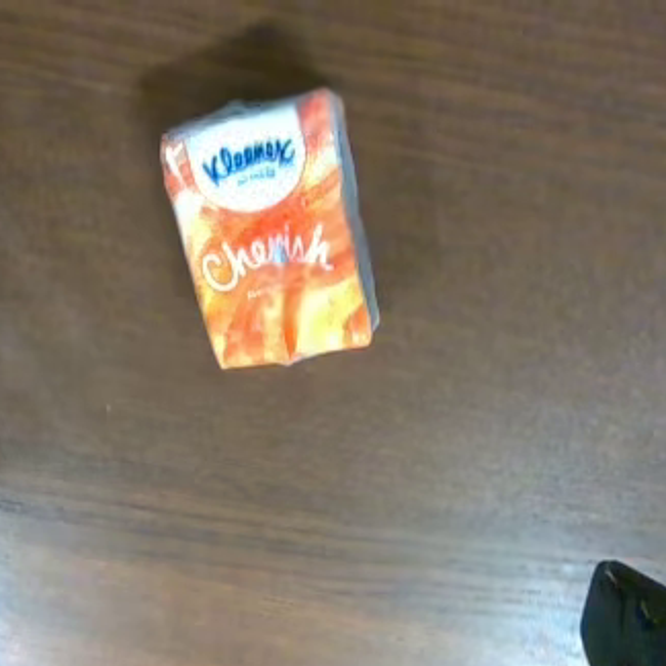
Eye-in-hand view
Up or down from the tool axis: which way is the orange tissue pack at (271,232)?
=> Up.
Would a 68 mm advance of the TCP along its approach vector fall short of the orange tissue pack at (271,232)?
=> Yes.
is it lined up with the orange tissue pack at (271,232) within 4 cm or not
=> Yes.
